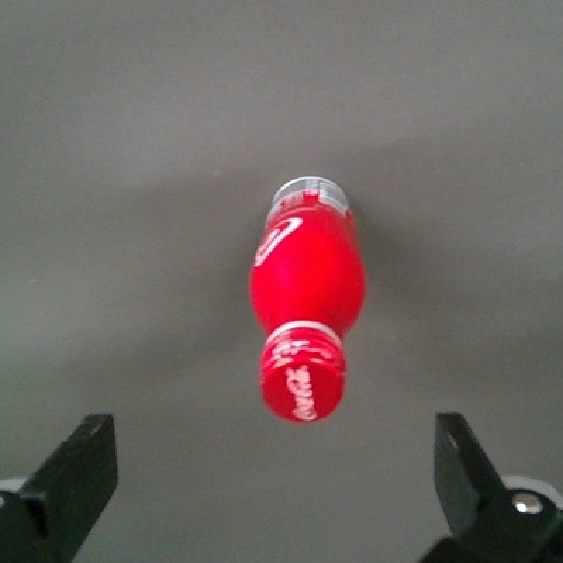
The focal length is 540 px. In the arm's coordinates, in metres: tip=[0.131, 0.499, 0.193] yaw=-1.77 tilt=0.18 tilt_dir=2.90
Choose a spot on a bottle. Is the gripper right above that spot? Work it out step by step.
Bottle: pixel (307, 279)
Spot straight below the gripper: (273, 383)
Error right in the picture: about 0.011 m
Error up in the picture: about 0.016 m
Picture right, in the arm's axes = (cos(yaw), sin(yaw)) = (cos(-1.77), sin(-1.77)) = (-0.198, -0.980)
Picture up, in the arm's axes = (-sin(yaw), cos(yaw)) = (0.980, -0.198)
Move = error right * picture right + error up * picture up = 0.011 * (-0.198, -0.980) + 0.016 * (0.980, -0.198) = (0.014, -0.014) m
New position = tip + move = (0.131, 0.499) + (0.014, -0.014) = (0.145, 0.485) m
Length of the move = sqrt(0.014^2 + (-0.014)^2) = 0.01980 m
Lined up (within 0.02 m)? 0.01980 < 0.02, so yes
